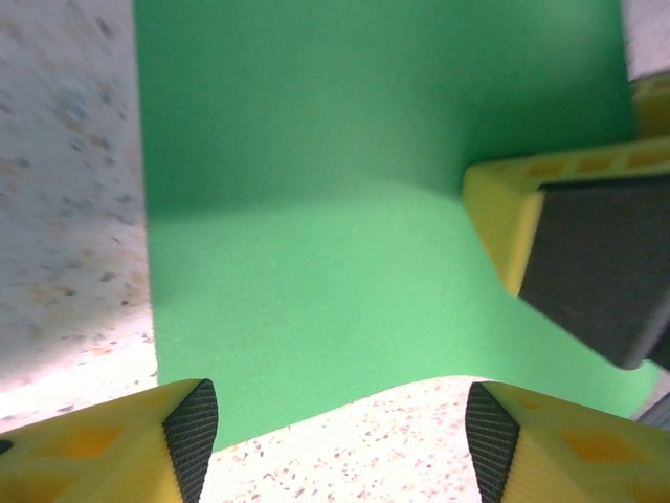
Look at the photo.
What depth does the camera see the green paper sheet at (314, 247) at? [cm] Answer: 13.7 cm
